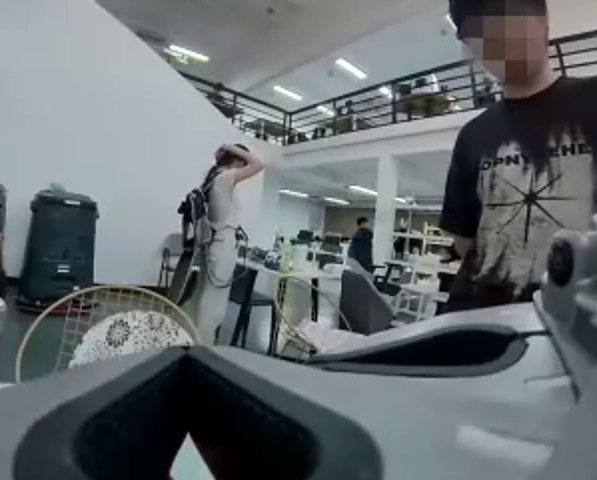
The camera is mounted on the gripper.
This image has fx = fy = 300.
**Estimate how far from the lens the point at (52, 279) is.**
About 1844 mm.

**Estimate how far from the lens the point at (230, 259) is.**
About 2014 mm.

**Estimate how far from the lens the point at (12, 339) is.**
About 1372 mm.

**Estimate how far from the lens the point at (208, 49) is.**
About 6248 mm.

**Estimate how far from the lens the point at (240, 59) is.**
About 6448 mm.

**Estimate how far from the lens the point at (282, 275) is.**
About 1832 mm.

